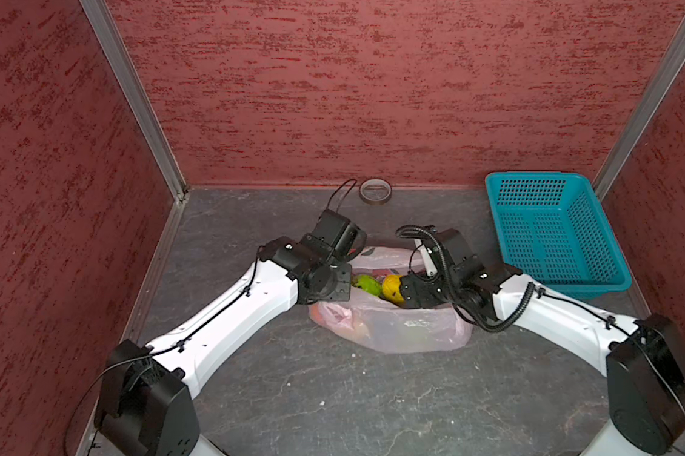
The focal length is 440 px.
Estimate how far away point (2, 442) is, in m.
0.68
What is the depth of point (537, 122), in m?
1.10
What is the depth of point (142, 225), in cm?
109.3
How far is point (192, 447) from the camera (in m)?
0.48
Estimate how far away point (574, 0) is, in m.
0.88
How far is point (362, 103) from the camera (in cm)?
105.2
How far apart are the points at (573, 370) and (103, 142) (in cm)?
109.5
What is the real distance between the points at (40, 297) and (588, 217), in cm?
115.9
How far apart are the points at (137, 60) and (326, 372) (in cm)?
80.2
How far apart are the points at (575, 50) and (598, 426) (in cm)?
77.8
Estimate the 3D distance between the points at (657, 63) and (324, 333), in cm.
95.7
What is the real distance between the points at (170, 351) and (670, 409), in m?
0.53
